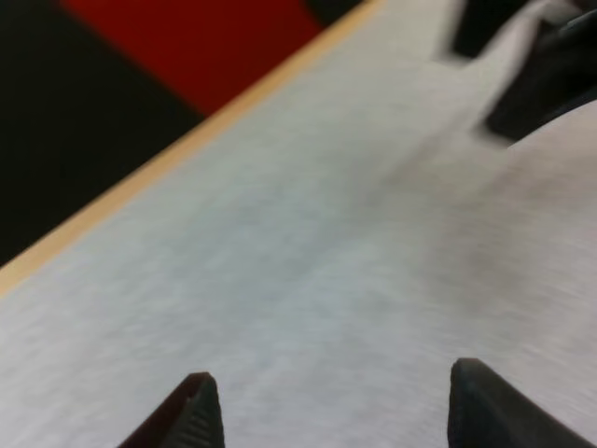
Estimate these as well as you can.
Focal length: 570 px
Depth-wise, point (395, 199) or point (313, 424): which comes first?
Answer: point (313, 424)
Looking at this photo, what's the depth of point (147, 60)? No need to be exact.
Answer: 83 centimeters
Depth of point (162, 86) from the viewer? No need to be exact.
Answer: 87 centimeters
